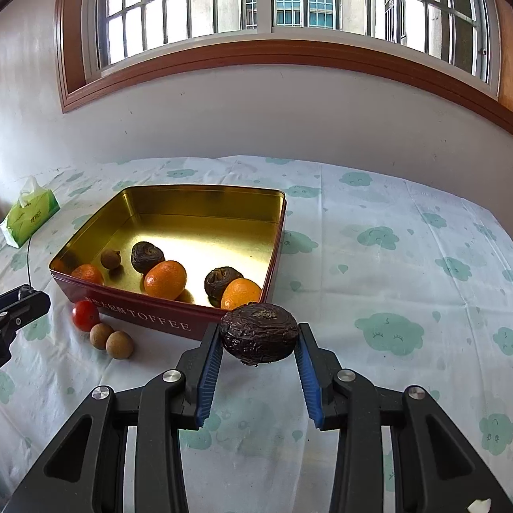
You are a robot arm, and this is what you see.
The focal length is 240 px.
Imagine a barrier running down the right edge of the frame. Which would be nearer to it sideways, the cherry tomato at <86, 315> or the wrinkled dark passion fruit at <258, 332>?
The wrinkled dark passion fruit.

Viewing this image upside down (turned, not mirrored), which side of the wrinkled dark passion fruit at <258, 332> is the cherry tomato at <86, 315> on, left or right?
Right.

